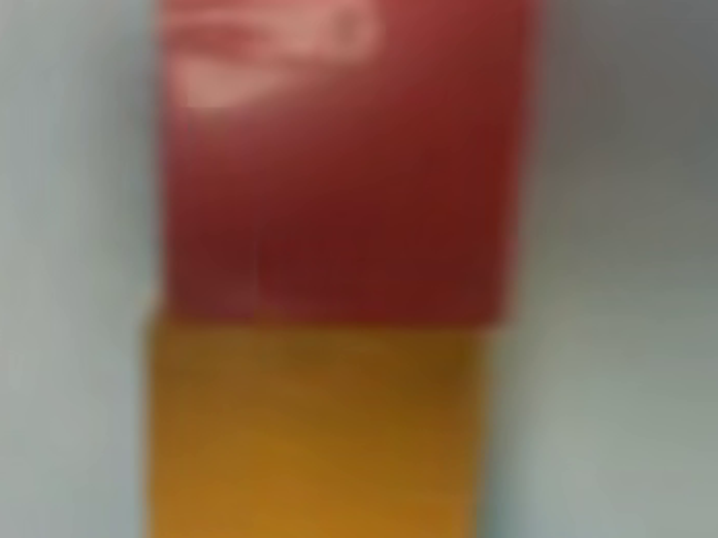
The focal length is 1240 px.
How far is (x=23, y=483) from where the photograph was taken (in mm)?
202

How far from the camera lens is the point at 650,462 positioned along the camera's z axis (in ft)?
0.63

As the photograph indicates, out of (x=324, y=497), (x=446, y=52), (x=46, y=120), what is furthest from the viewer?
(x=46, y=120)

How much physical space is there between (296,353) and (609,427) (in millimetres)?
66

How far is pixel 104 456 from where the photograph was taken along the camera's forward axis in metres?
0.20

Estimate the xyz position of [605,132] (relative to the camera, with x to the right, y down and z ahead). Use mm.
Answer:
(35, -19, 175)

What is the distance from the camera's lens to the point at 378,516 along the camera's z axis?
0.503ft

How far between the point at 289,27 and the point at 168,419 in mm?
50

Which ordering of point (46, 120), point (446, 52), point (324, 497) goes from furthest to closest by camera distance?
1. point (46, 120)
2. point (324, 497)
3. point (446, 52)

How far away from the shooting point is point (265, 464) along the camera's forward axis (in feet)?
0.50

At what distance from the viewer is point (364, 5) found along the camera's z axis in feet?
0.43

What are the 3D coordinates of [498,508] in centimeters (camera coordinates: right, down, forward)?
(2.2, 3.8, 19.7)

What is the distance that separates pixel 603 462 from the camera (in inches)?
7.61

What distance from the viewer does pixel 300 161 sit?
13.7 cm

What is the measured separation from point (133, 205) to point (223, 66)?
0.178 feet

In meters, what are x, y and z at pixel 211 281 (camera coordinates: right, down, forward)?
(-0.017, 0.001, 0.144)

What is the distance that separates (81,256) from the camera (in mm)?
187

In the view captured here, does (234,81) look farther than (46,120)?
No

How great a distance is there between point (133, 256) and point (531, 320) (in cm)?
6.0

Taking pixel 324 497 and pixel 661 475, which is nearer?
pixel 324 497

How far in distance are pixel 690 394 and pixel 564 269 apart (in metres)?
0.03

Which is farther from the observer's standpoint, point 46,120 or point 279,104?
point 46,120
